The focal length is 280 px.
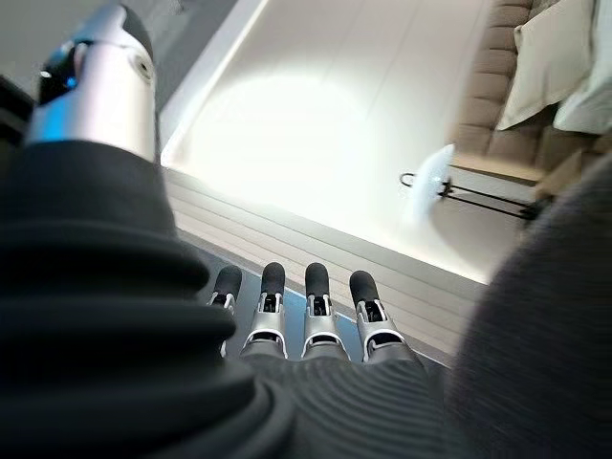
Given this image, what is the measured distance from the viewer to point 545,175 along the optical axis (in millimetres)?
1364

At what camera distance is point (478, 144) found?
1.58 m

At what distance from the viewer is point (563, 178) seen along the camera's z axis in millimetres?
1302

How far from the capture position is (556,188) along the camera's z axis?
51.96 inches
